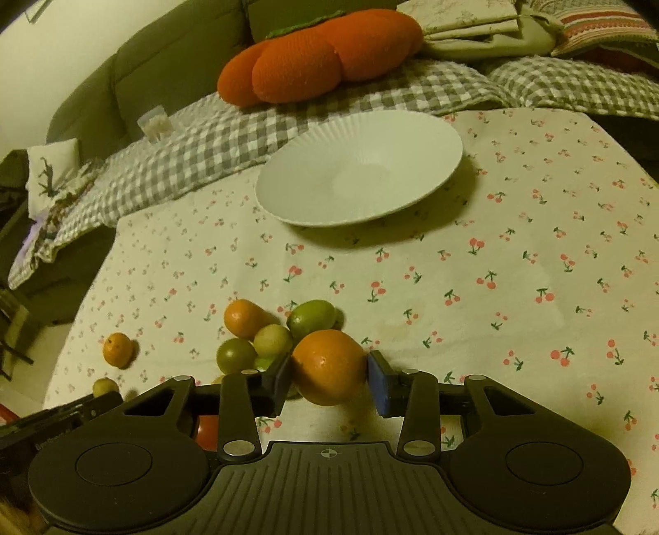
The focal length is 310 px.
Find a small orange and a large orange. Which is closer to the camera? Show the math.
Small orange: pixel (118, 348), depth ≈ 24.9 cm
Large orange: pixel (328, 361), depth ≈ 12.5 cm
Comparison: 12.5 < 24.9
Closer to the camera: large orange
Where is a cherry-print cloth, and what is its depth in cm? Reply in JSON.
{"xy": [522, 275], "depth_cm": 18.7}
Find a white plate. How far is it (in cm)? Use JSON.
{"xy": [358, 168], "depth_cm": 32.4}
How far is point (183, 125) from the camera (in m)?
0.57
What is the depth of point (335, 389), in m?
0.12
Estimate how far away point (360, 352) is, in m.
0.13
